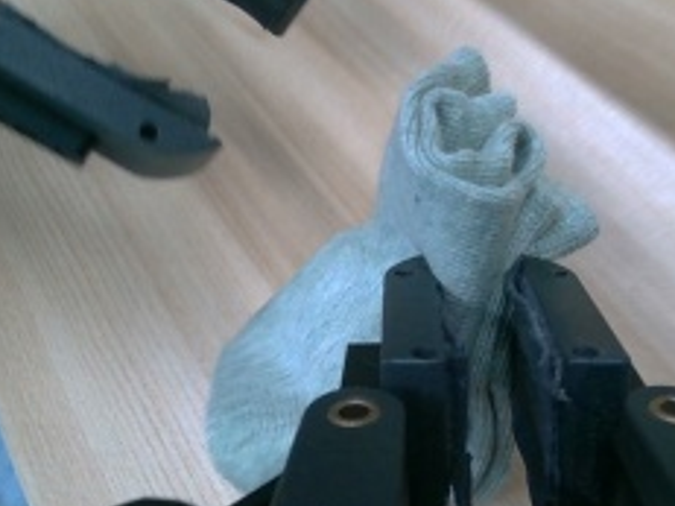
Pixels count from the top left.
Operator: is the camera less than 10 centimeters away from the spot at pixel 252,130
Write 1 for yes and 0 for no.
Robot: 0
